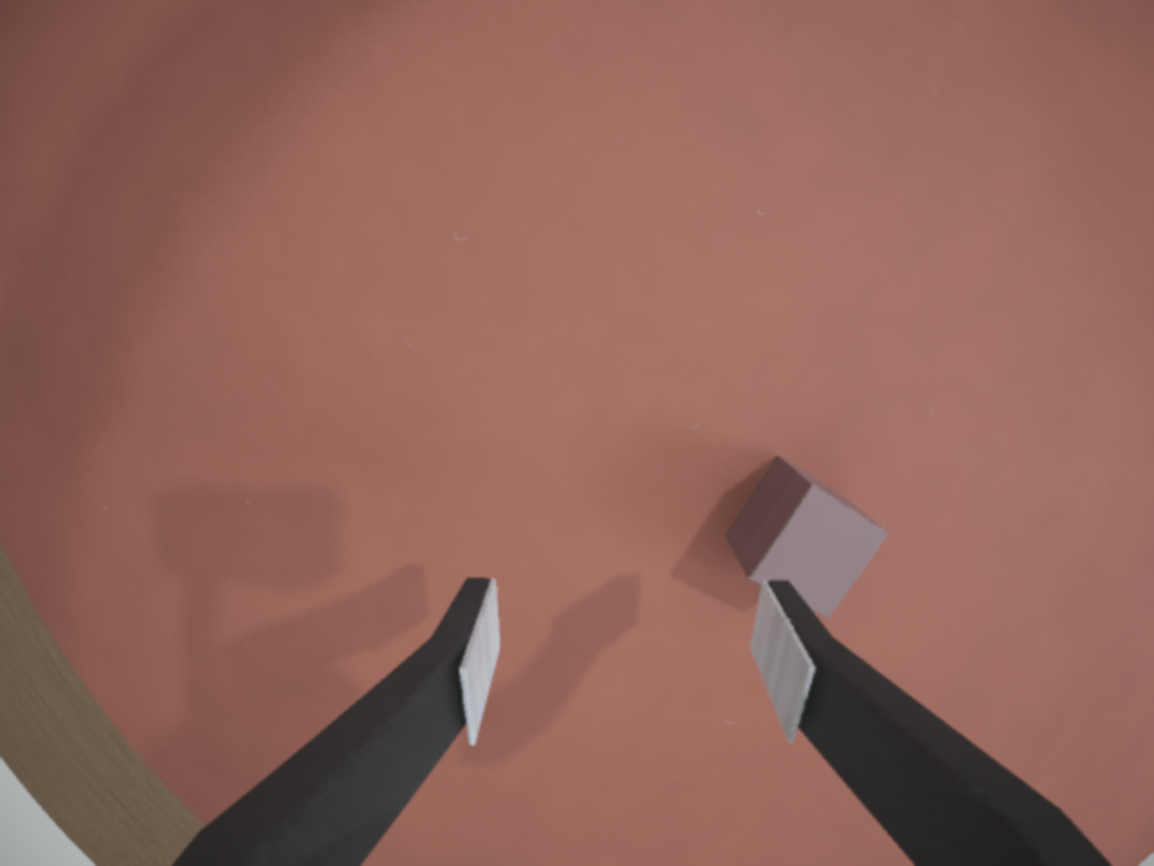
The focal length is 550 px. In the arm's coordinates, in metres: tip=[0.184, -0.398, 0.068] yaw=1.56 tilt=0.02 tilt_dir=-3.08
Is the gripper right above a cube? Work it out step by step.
Cube: at (803, 536)
Going straight down, the gripper lands at: (619, 531)
Error right in the picture ≈ 0.050 m
Error up in the picture ≈ 0.012 m
Picture right, in the arm's axes = (cos(yaw), sin(yaw)) = (cos(1.56), sin(1.56)) = (0.011, 1.000)
Picture up, in the arm's axes = (-sin(yaw), cos(yaw)) = (-1.000, 0.011)
Move = error right × picture right + error up × picture up = 0.050 × (0.011, 1.000) + 0.012 × (-1.000, 0.011) = (-0.011, 0.050) m
New position = tip + move = (0.184, -0.398) + (-0.011, 0.050) = (0.173, -0.348) m
Length of the move = √((-0.011)² + 0.050²) = 0.051 m
Lined up (within 0.02 m)? 0.051 ≥ 0.02, so no
